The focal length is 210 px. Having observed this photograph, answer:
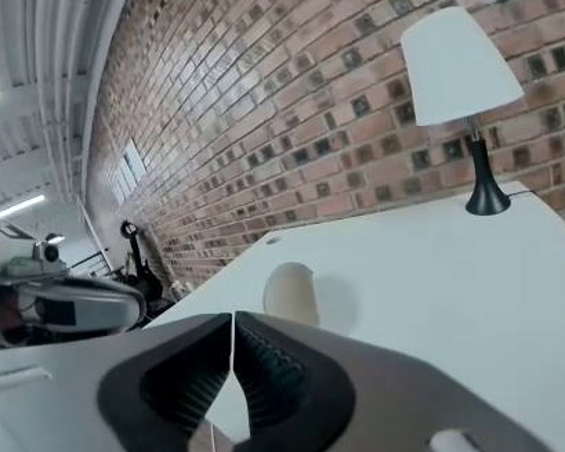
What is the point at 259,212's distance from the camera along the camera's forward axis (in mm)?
849

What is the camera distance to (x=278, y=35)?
0.490 m

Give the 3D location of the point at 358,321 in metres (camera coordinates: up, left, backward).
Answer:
(-0.133, -0.110, -0.286)

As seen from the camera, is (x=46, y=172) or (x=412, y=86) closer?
(x=412, y=86)

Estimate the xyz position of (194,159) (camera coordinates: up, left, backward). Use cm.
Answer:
(32.8, 42.6, -92.6)

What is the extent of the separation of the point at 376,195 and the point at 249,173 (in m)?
0.459

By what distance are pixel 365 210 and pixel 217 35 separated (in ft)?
2.616

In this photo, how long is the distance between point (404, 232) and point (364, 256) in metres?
0.109

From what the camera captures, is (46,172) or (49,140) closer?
(49,140)

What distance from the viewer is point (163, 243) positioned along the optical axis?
159.3 cm

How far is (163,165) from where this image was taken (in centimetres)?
109.5

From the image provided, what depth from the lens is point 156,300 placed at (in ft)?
5.790

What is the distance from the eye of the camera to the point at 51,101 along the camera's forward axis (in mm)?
1071

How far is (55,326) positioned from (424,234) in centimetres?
55.0

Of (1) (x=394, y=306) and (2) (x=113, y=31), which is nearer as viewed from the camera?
(1) (x=394, y=306)

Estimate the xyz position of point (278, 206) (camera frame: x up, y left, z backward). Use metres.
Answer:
(0.072, 0.014, -0.787)

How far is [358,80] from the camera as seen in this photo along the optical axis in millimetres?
470

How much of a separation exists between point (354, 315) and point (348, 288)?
0.223 feet

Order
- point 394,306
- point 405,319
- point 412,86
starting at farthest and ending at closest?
1. point 412,86
2. point 394,306
3. point 405,319

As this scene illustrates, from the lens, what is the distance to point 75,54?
31.83 inches

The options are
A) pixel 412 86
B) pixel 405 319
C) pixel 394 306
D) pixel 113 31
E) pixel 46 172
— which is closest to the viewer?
pixel 405 319

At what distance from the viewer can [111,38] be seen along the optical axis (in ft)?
2.720

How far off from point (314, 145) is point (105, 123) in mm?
2060
